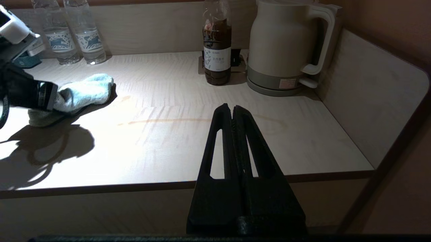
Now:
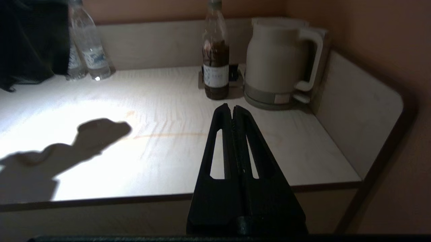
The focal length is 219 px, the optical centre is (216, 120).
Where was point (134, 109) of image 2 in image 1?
[130, 94]
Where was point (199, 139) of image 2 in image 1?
[199, 124]
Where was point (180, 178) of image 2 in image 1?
[177, 165]
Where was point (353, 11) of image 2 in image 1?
out of view
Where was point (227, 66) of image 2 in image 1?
[229, 48]
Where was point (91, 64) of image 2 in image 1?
[85, 47]
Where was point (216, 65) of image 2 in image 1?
[217, 47]
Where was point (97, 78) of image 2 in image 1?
[92, 62]
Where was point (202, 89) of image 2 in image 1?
[203, 74]
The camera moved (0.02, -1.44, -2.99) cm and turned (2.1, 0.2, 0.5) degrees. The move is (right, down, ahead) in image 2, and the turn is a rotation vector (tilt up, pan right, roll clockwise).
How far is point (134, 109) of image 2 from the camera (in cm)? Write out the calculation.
Same point in image 1: (130, 94)
Lens distortion: small
With the camera's turn undone = (130, 94) rotated by (-2.1, -0.2, -0.5) degrees = (129, 103)
Parallax in y = 103 − 109 = -6 px, too small to triangulate
Depth by eye ≈ 55.7 cm
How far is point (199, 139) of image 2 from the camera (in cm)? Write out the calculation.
Same point in image 1: (199, 124)
Lens distortion: small
With the camera's turn undone = (199, 124) rotated by (-2.1, -0.2, -0.5) degrees = (198, 132)
Parallax in y = 132 − 139 = -7 px, too small to triangulate
Depth by eye ≈ 45.9 cm
